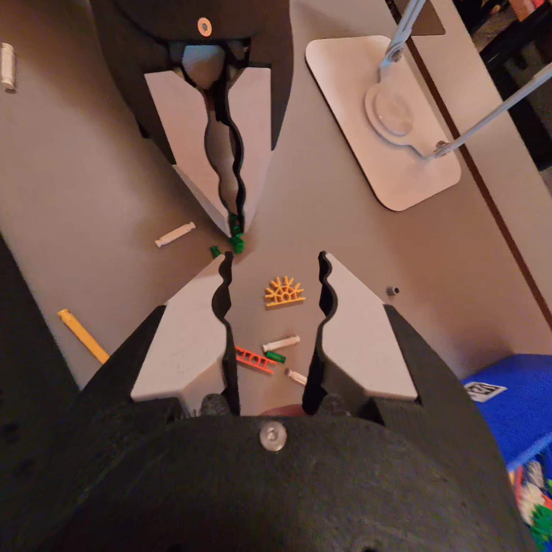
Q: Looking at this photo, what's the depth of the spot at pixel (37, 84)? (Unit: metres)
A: It's roughly 0.176 m from the lens.
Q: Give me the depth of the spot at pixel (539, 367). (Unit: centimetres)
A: 24.0 cm from the camera.
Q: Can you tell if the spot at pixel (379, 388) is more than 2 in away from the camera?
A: Yes.
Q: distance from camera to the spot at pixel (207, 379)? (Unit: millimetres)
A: About 66 mm from the camera.
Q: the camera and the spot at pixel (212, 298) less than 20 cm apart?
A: Yes.
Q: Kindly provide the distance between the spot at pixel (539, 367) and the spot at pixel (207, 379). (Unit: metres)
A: My estimate is 0.346 m.
